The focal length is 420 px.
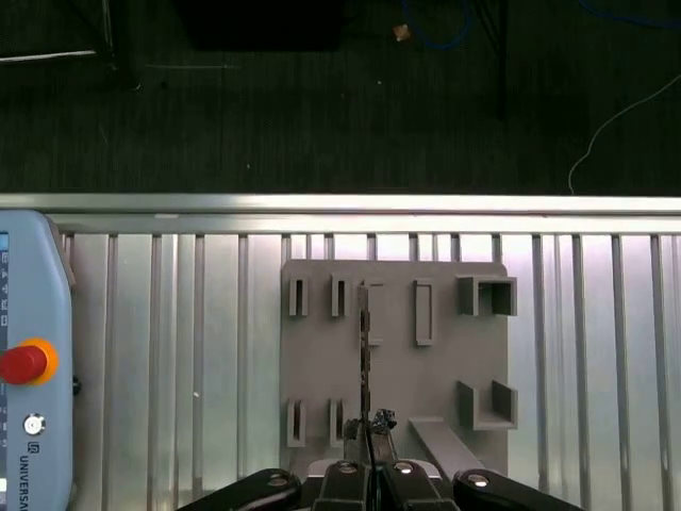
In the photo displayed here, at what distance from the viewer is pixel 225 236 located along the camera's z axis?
15.20 inches

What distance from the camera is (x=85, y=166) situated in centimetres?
116.6

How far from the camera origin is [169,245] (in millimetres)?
383

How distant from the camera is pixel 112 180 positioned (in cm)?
116.6

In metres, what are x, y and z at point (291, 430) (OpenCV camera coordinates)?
(-0.040, 0.142, 0.353)

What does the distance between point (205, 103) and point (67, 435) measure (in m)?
1.045

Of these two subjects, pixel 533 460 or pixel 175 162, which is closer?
pixel 533 460

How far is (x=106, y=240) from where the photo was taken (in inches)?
14.96

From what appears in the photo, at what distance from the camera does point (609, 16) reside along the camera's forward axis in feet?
4.185

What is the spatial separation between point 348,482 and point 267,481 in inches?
0.80

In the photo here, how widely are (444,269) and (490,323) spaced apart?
0.065 metres

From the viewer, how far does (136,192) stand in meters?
1.168

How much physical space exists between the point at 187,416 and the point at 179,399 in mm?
17

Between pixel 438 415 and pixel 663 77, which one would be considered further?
pixel 663 77

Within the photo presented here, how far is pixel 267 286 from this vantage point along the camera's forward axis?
38.5 centimetres

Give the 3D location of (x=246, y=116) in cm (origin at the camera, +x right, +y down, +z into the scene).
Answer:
(-26.1, -40.8, 118.6)

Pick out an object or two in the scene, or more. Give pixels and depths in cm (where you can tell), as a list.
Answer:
- teach pendant (32, 352): 31.7 cm
- ram (364, 341)
- grey holder block (447, 363): 38.1 cm
- ribbed aluminium table (596, 373): 39.3 cm

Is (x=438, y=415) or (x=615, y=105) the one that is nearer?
(x=438, y=415)
